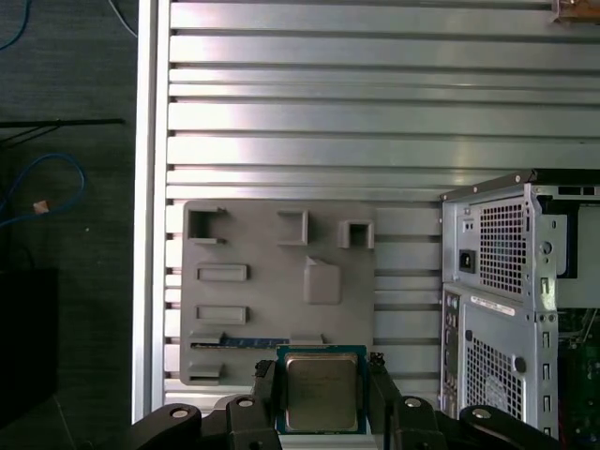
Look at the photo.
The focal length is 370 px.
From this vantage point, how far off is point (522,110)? Approx. 44 cm.
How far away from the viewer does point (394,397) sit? Approx. 12 cm.
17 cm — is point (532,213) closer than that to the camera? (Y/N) N.
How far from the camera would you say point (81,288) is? Approx. 126 cm.
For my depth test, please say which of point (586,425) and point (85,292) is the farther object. Point (85,292).
